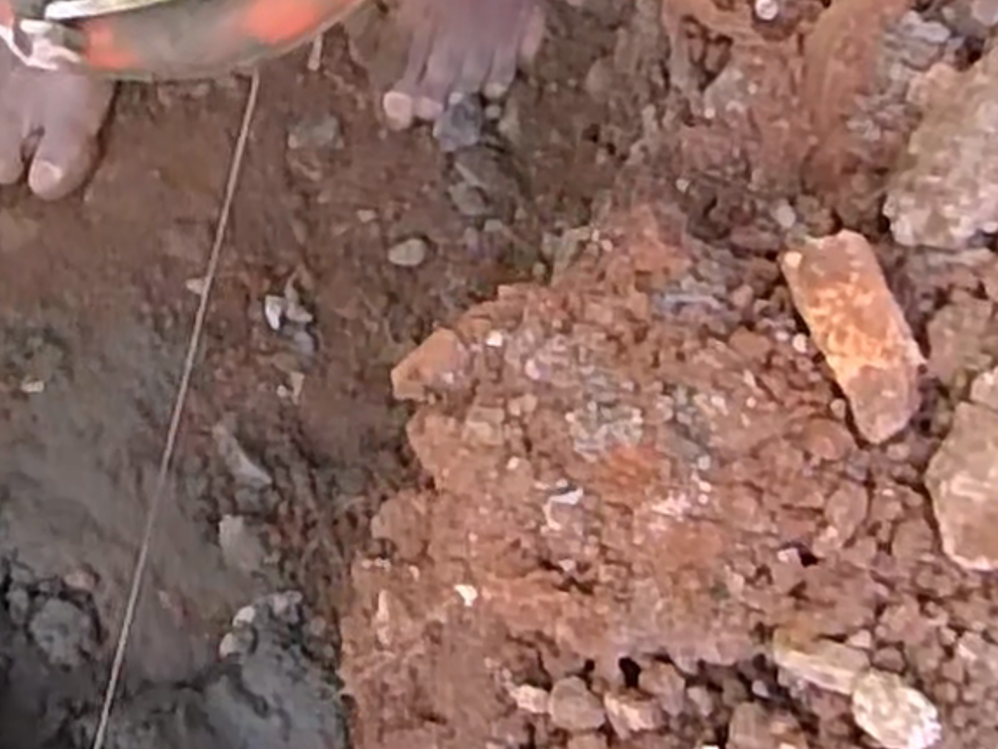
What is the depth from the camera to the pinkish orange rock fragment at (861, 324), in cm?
22.4
